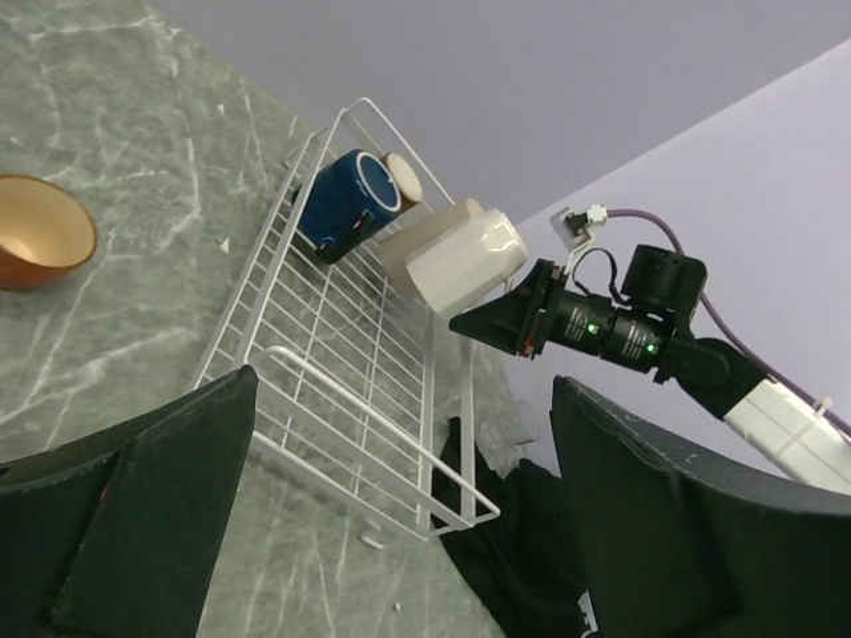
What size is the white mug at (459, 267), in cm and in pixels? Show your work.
True size ≈ 11.5 cm
Endpoints: (420, 294), (515, 230)
Size in the image = √((515 − 420)² + (294 − 230)²) = 115 px
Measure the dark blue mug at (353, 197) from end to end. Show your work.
True size ≈ 11.2 cm
Endpoints: (303, 233), (389, 172)
Size in the image = √((389 − 303)² + (233 − 172)²) = 105 px
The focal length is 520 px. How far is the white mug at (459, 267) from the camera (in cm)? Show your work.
Depth = focal length × true size ÷ size in the image = 520 × 11.5 ÷ 115 = 52.0 cm
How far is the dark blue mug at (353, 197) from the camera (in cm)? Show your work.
Depth = focal length × true size ÷ size in the image = 520 × 11.2 ÷ 105 = 55.5 cm
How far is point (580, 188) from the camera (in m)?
1.007
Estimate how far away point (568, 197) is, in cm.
102.0
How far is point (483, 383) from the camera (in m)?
0.869
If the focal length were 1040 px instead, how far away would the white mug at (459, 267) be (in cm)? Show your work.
Depth = focal length × true size ÷ size in the image = 1040 × 11.5 ÷ 115 = 104.0 cm
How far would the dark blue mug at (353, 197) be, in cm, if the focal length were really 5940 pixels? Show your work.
Depth = focal length × true size ÷ size in the image = 5940 × 11.2 ÷ 105 = 633.6 cm
